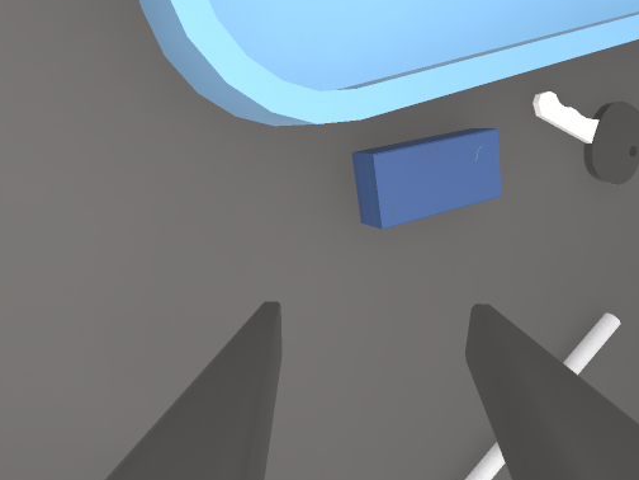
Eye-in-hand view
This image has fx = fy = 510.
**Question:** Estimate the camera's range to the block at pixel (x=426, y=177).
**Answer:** 12.9cm.

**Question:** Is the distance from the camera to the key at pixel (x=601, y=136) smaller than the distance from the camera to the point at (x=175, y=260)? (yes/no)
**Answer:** No.

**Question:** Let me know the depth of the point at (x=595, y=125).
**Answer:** 16.4cm.

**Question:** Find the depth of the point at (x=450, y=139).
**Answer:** 13.0cm.

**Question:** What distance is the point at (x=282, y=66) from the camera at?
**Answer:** 11.7cm.

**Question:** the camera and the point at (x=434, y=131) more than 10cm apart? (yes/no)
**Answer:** Yes.

